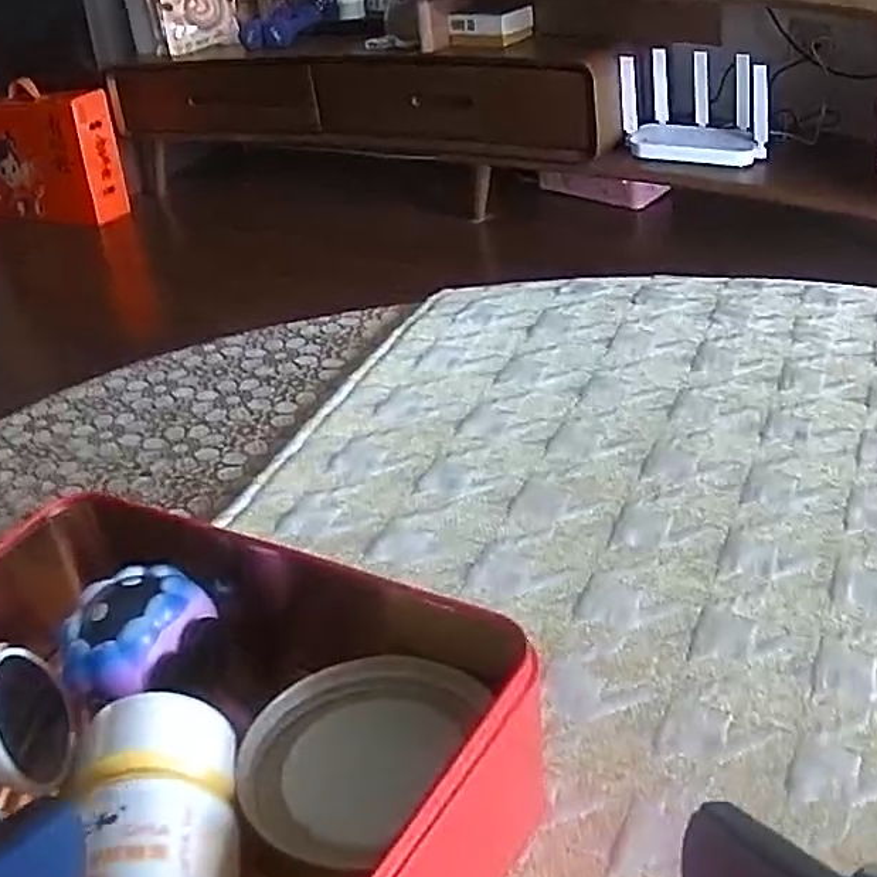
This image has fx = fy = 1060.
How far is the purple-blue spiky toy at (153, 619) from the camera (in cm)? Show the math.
Physical size ≈ 5.4 cm
Edge pixels: (59, 667), (215, 589)
Size in pixels = √((215 - 59)² + (667 - 589)²) = 174 px
Distance = focal length · physical size / size in pixels = 1060 · 5.4 / 174 = 32.9 cm
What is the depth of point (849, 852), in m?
0.271
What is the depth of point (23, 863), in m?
0.111
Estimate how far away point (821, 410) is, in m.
0.444
